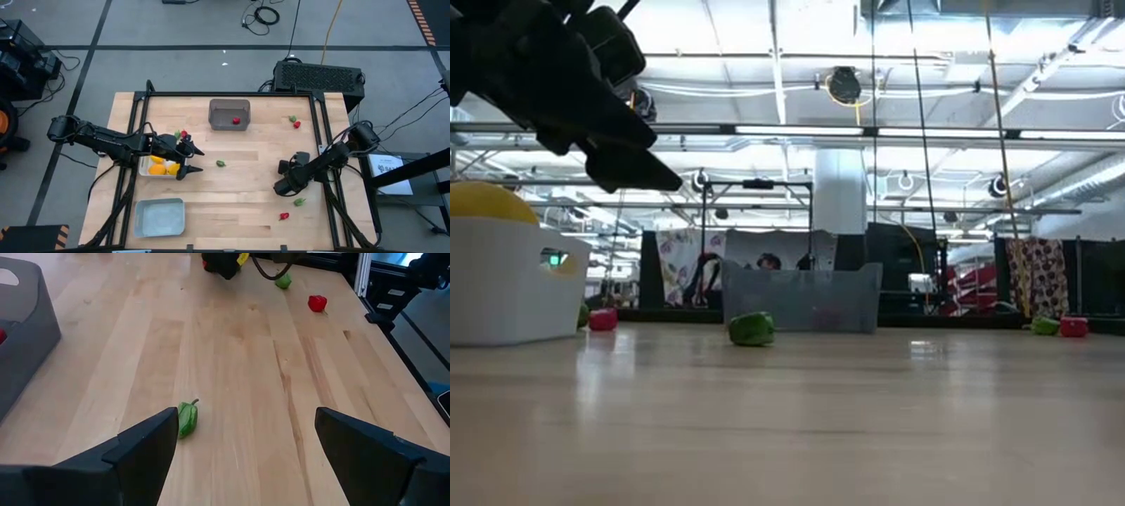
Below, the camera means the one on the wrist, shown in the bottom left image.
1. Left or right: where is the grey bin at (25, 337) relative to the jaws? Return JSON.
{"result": "left"}
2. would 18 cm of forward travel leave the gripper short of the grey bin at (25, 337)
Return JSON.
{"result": false}
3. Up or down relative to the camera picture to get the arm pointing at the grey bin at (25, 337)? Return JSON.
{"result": "up"}
